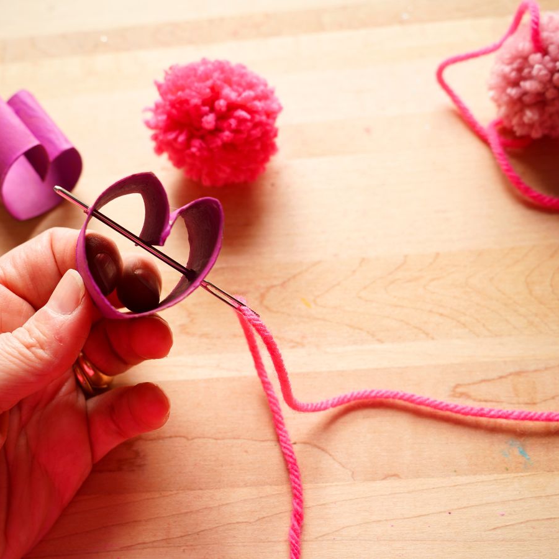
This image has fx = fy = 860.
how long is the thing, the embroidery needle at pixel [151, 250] 7.4 centimetres.
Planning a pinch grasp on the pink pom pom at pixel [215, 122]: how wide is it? 5.3 centimetres.
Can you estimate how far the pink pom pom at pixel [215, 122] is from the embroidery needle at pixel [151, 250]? 8.4 centimetres.
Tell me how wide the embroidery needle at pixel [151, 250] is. 0.2 centimetres.
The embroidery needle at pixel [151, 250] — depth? 26.7 centimetres.
